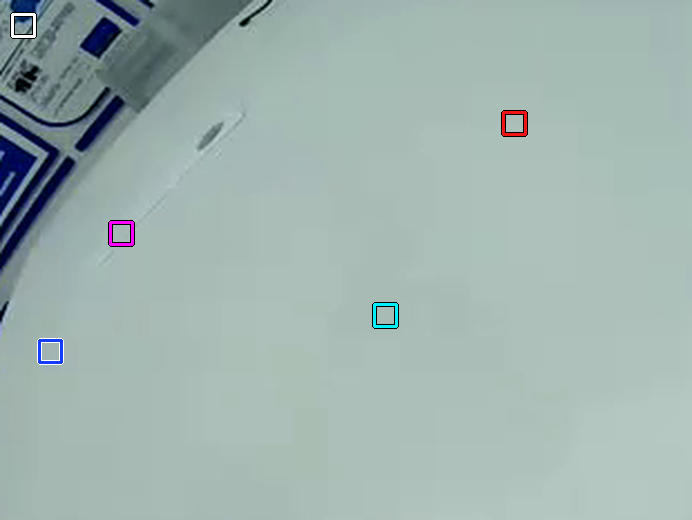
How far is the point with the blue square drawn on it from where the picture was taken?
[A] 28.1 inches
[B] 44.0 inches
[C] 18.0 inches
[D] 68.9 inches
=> C
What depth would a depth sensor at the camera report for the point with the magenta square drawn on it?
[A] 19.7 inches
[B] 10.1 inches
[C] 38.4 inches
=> A
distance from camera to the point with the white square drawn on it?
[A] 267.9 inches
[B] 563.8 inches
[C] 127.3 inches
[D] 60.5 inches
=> D
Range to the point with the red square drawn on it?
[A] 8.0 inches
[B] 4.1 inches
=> A
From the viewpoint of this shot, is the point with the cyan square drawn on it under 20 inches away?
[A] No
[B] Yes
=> B
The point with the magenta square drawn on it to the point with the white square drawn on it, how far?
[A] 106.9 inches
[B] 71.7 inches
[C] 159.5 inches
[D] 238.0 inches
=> B
